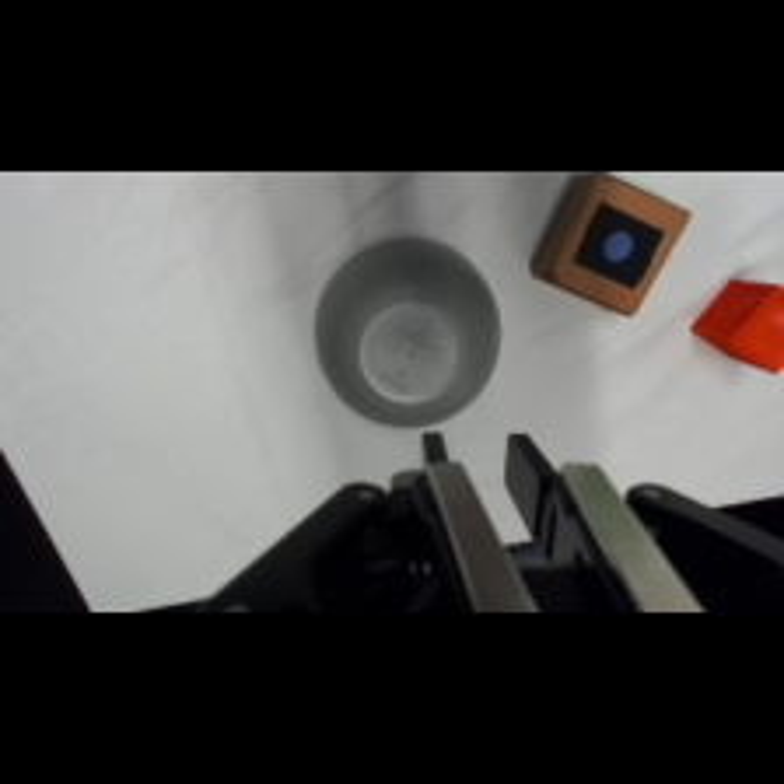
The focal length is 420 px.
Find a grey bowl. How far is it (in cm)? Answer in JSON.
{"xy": [407, 334], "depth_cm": 33.7}
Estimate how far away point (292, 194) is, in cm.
36.3
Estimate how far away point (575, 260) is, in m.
0.351
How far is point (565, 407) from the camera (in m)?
0.435
